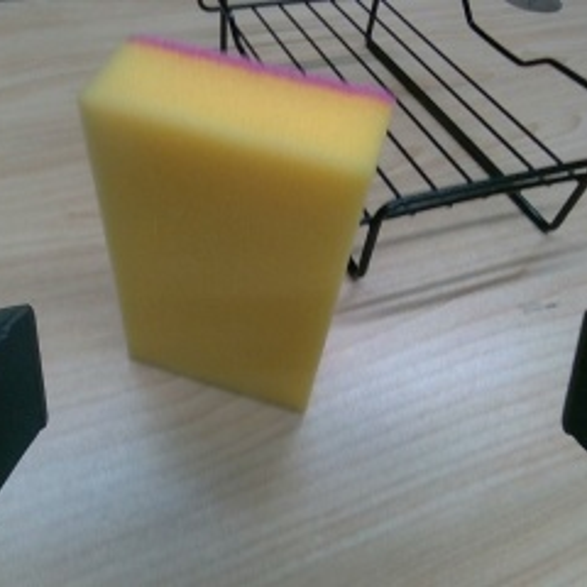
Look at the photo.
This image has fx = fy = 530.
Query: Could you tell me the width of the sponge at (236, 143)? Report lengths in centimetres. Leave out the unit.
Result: 6.6
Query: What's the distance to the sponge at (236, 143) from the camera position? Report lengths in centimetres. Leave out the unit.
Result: 11.7
